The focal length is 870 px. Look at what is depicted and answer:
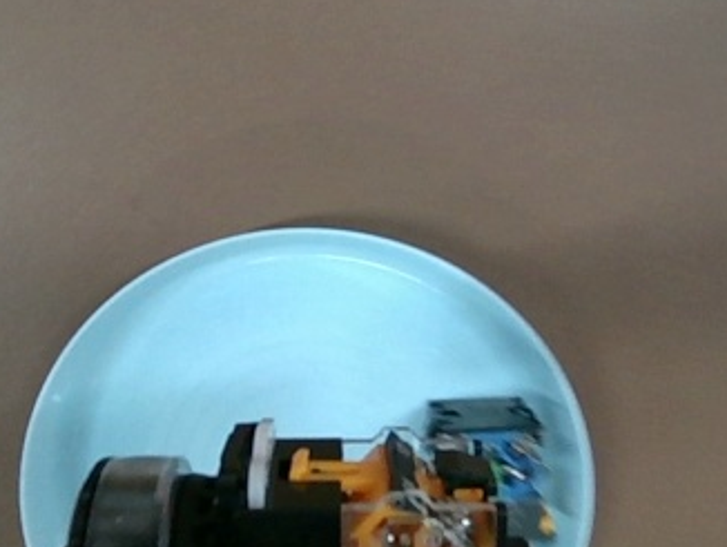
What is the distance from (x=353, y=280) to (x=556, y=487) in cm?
9.5

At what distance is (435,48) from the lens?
26.7 cm

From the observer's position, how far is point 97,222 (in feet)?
0.901

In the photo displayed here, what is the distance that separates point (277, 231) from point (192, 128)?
1.68 inches

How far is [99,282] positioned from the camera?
279 mm

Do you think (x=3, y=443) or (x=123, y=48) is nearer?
(x=123, y=48)

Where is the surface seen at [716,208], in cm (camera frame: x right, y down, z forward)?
(11.4, -2.1, 28.0)

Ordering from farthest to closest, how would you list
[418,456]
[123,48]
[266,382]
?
1. [266,382]
2. [123,48]
3. [418,456]

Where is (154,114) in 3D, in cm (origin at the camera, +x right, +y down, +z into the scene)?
(-6.5, -5.0, 26.8)

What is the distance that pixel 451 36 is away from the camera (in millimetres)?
266

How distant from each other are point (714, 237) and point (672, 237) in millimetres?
14

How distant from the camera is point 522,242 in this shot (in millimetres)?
281

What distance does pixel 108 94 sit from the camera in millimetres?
267

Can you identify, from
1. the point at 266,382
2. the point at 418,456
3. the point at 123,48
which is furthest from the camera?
the point at 266,382

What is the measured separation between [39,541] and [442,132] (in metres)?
0.185

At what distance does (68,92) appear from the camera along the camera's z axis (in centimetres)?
26.6

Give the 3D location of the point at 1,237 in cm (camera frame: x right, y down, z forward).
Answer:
(-11.6, -1.1, 27.5)

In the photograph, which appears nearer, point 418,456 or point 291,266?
point 418,456

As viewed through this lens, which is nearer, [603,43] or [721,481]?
[603,43]

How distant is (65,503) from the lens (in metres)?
0.284

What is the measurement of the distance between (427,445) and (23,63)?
18.7cm

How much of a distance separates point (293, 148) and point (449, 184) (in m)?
0.051

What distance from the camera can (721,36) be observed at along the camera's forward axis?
26.8 centimetres
